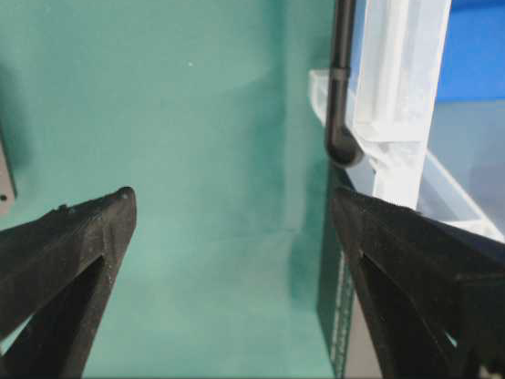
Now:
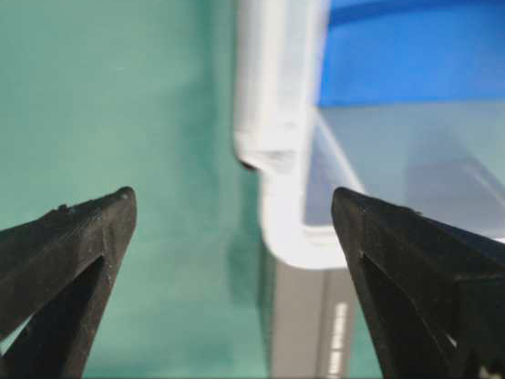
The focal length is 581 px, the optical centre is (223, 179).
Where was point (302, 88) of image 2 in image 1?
[427, 77]
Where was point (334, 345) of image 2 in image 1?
hidden
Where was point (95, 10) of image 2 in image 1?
[171, 7]
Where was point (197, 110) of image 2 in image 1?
[267, 109]
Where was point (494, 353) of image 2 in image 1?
on the gripper
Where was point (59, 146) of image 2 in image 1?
[127, 145]
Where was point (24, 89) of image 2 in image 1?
[95, 88]
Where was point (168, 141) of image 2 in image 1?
[236, 140]
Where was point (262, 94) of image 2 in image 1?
[387, 83]
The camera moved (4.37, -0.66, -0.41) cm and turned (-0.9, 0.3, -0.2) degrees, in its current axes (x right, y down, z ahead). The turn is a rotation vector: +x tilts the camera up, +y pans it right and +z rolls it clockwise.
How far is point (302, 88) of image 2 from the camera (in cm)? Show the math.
Match in image 1: (427, 77)
Lens distortion: small
With the camera's turn undone = (427, 77) rotated by (0.9, -0.3, 0.2) degrees = (425, 68)
Parallax in x = 425 - 302 = 123 px
Pixels from centre = 425 - 223 = 202 px
Depth = (focal length * move right - pixels from centre * move ahead) / parallax = (581 * 4.37 - 202 * (-0.41)) / 123 = (2538.97 - (-82.82)) / 123 = 2621.79 / 123 = 21.3 cm
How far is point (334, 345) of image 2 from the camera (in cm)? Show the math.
Match in image 1: hidden, so can't triangulate
Depth ~ 37.3 cm
